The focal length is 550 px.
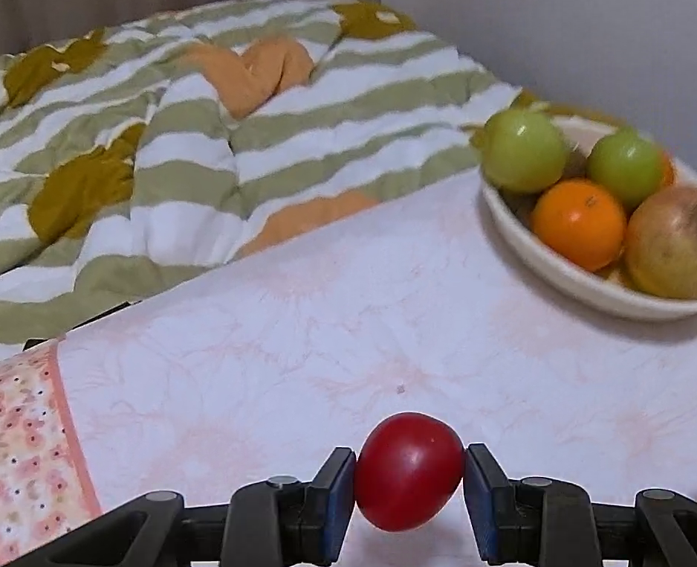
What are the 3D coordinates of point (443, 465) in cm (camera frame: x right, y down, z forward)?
(2.5, 4.8, 14.0)

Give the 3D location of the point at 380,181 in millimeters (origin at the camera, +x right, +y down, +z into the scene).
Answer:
(35, -115, 620)

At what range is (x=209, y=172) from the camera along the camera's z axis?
633mm

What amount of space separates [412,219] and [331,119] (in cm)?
49.0

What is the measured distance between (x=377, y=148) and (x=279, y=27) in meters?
0.46

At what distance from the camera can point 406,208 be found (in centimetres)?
36.9

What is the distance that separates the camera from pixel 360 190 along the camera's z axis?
612 mm

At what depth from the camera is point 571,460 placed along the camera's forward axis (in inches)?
9.51

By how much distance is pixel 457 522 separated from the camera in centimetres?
22.0

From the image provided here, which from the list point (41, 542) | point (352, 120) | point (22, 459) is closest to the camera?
point (41, 542)

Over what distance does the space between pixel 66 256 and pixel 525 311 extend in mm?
504

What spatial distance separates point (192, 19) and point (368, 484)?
116.5 centimetres

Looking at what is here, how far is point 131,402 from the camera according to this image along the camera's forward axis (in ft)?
0.83

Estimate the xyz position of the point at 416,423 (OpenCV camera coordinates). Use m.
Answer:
(0.018, 0.038, 0.148)

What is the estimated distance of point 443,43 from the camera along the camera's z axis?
38.03 inches

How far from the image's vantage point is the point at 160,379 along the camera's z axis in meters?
0.26

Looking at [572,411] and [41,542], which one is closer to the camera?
[41,542]

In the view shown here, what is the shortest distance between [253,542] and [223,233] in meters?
0.53

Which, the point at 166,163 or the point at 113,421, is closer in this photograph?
the point at 113,421

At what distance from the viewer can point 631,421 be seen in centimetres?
25.7

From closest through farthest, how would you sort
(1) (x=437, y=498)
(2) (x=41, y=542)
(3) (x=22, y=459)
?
(1) (x=437, y=498) → (2) (x=41, y=542) → (3) (x=22, y=459)

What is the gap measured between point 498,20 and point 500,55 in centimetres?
7.8

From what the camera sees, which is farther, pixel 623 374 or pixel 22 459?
pixel 623 374
